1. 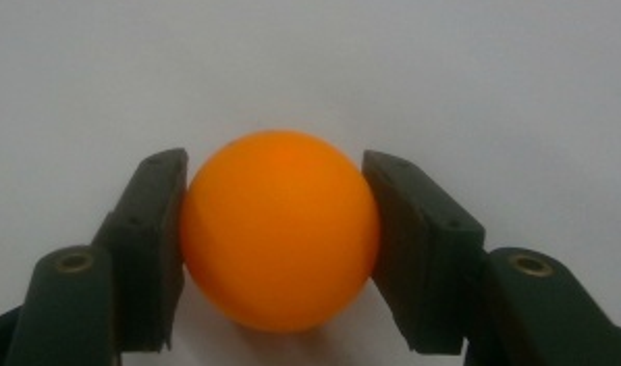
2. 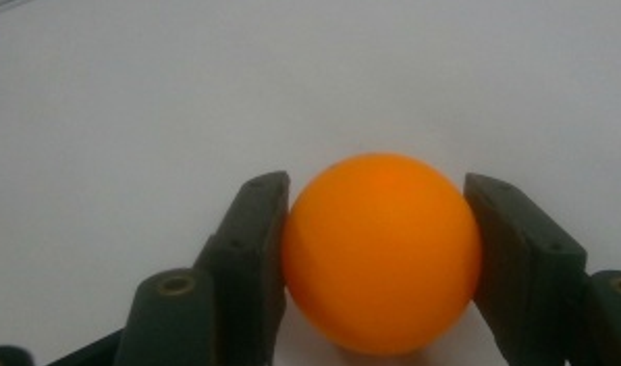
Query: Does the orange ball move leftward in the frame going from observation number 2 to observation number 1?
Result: Yes.
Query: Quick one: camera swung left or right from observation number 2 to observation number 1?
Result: Right.
